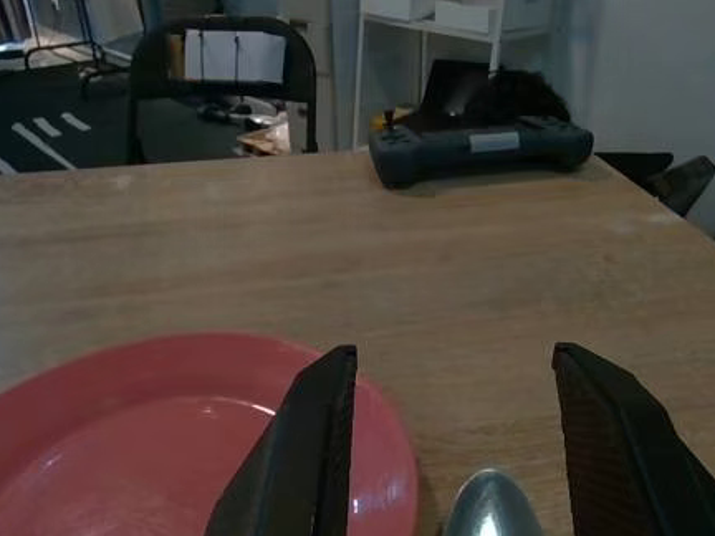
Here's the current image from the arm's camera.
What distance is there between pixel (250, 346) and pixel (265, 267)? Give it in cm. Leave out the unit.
11.9

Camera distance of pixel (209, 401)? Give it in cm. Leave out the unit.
33.6

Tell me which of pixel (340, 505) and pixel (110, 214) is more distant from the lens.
pixel (110, 214)

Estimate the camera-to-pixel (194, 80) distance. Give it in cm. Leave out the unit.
135.0

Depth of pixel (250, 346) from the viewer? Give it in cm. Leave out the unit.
35.8

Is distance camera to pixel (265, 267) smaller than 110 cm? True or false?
true

